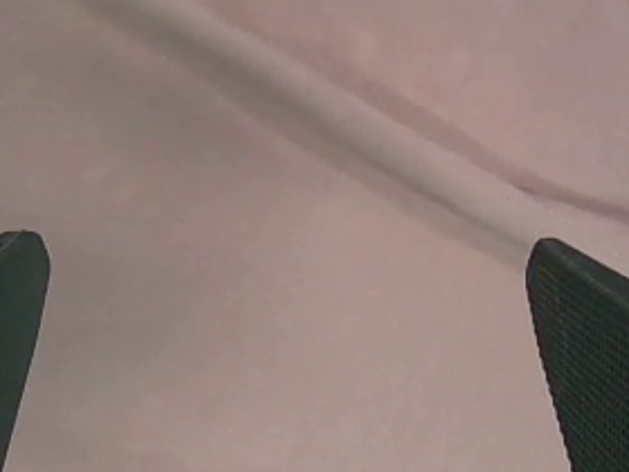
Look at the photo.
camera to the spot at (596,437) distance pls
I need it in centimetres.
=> Measured from the camera, the spot at (596,437) is 12.0 cm away.
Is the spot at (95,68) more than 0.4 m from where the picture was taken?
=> no
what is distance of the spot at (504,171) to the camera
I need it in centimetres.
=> The spot at (504,171) sits 24.1 cm from the camera.
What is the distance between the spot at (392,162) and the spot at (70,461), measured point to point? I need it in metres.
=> A string stretched from the spot at (392,162) to the spot at (70,461) would measure 0.111 m.
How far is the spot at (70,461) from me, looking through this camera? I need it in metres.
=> From where the picture was taken, the spot at (70,461) is about 0.226 m away.
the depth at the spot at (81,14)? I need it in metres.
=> Seen from the camera, the spot at (81,14) lies at a depth of 0.193 m.
